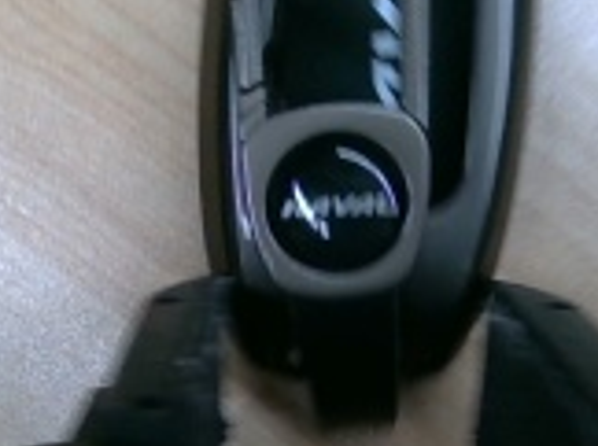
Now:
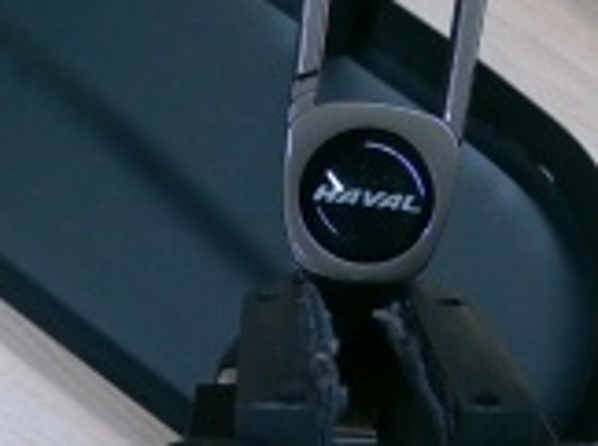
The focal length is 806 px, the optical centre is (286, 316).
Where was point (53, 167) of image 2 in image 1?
out of view
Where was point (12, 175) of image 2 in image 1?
out of view
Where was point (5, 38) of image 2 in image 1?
out of view
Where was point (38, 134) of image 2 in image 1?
out of view
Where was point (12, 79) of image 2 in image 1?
out of view
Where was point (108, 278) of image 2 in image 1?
out of view
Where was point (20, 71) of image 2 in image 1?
out of view
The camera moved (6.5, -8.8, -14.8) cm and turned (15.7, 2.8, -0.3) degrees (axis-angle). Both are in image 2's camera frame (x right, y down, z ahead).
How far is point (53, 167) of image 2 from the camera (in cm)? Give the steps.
Match in image 1: out of view, so can't triangulate
Depth ≈ 28.4 cm
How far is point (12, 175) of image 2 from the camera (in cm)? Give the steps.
Match in image 1: out of view, so can't triangulate
Depth ≈ 28.3 cm
